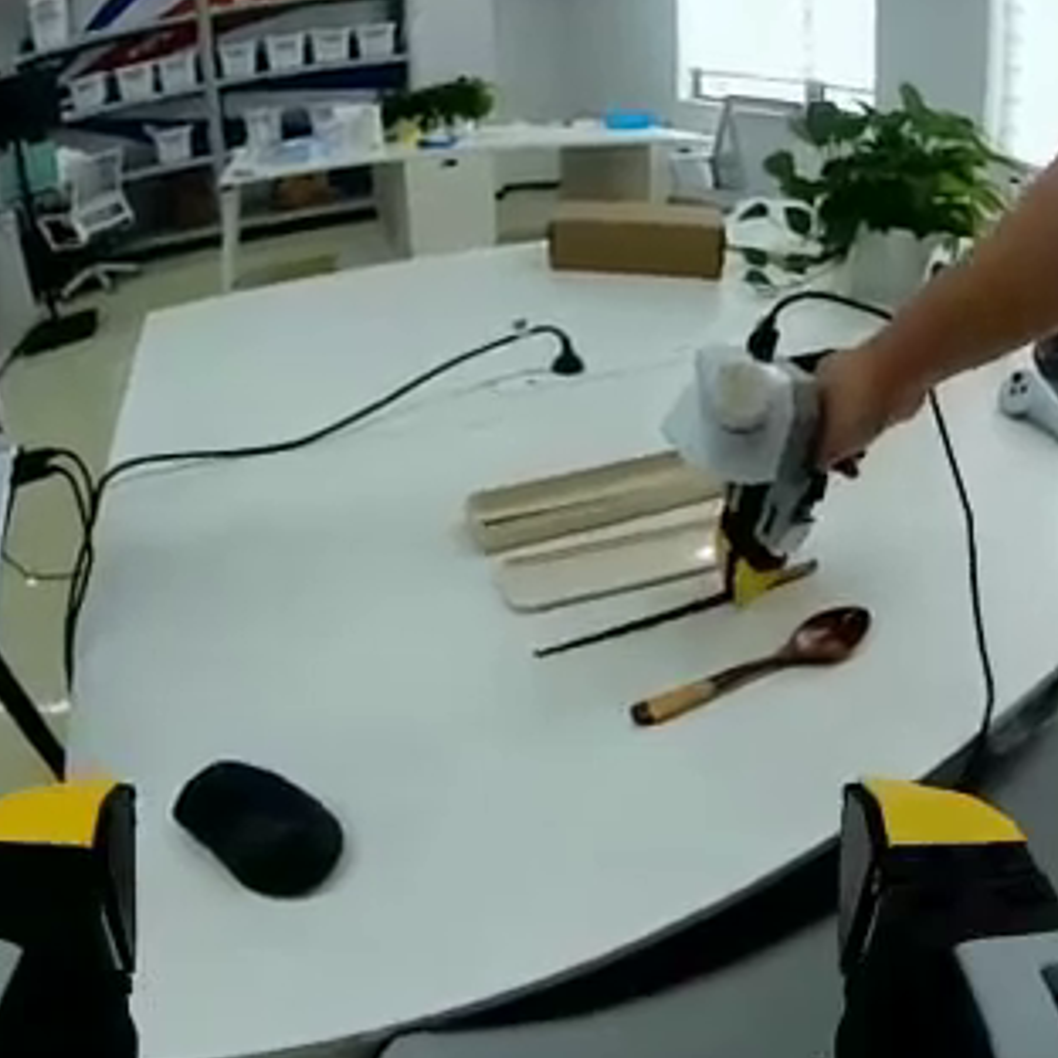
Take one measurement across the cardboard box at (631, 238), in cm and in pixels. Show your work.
Actual size ≈ 28.1 cm
Edge pixels: (550, 235), (723, 242)
Size in pixels = √((723 - 550)² + (242 - 235)²) = 173 px
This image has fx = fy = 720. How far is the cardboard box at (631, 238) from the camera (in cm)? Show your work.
Depth = focal length × actual size / size in pixels = 720 × 28.1 / 173 = 116.9 cm
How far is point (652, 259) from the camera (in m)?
1.113
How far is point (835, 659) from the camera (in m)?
0.434
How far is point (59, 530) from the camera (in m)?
1.843
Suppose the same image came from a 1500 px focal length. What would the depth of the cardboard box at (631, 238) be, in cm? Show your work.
Depth = focal length × actual size / size in pixels = 1500 × 28.1 / 173 = 243.6 cm
